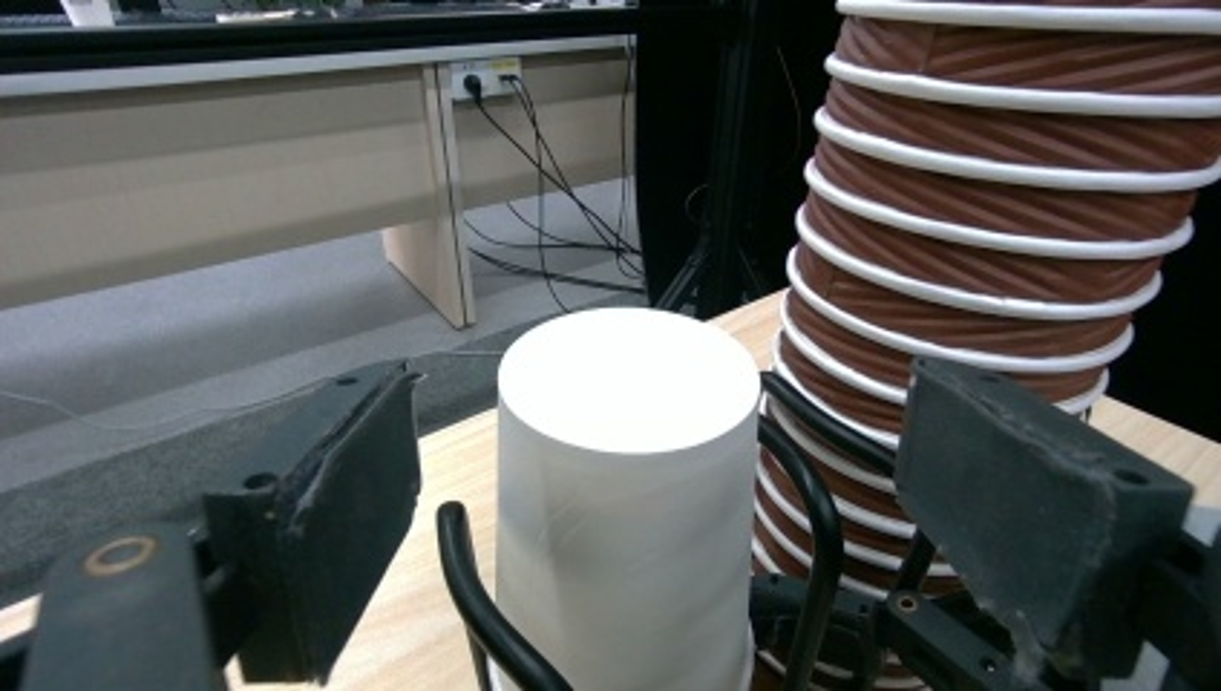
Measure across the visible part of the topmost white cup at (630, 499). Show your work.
Real span ≈ 5.2 cm
Edge pixels: (500, 497), (750, 501)
Span in the image = √((750 − 500)² + (501 − 497)²) = 250 px
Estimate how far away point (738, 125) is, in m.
1.251
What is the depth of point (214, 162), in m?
1.214
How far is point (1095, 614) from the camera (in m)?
0.067
